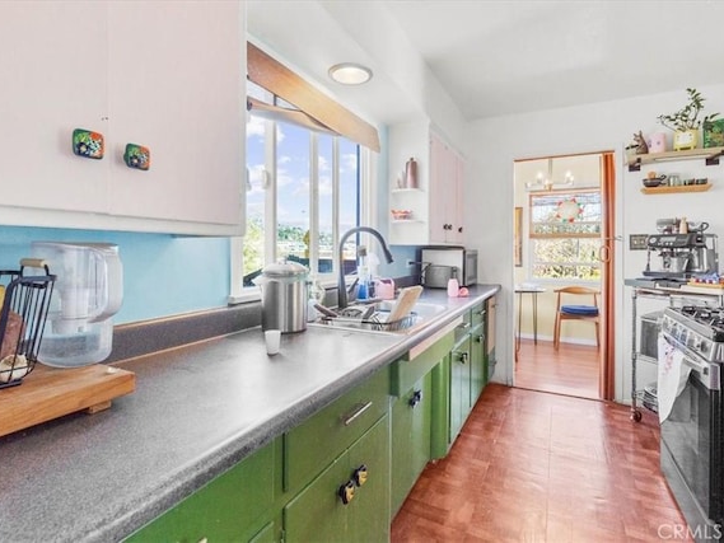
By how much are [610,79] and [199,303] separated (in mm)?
3139

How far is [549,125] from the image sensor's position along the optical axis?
3360mm

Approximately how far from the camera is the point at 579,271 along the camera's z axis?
5.07m

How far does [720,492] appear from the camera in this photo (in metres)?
1.42

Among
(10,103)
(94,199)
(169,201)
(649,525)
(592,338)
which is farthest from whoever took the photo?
(592,338)

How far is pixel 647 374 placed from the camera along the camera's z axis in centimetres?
299

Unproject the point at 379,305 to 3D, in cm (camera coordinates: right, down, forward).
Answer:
(11, 20, 227)

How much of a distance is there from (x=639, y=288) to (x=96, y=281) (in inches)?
120

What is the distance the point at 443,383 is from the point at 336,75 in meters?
1.72

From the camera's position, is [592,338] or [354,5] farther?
[592,338]

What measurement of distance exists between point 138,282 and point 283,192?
36.0 inches

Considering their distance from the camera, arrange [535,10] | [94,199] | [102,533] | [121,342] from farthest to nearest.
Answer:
1. [535,10]
2. [121,342]
3. [94,199]
4. [102,533]

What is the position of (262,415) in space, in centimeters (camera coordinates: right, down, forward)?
(-19, 28, 75)

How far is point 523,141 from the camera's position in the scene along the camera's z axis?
3.47m

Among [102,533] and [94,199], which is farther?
[94,199]

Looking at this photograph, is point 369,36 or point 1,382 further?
point 369,36

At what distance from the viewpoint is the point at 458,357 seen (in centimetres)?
227

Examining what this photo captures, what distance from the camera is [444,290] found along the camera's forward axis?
3096 millimetres

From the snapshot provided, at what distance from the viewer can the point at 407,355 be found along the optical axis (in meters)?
1.44

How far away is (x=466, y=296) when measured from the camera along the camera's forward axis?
2715mm

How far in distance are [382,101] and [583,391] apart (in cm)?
296

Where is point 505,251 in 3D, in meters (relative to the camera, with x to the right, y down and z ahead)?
(1.35, -0.19, 3.57)

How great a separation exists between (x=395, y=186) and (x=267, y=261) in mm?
1360
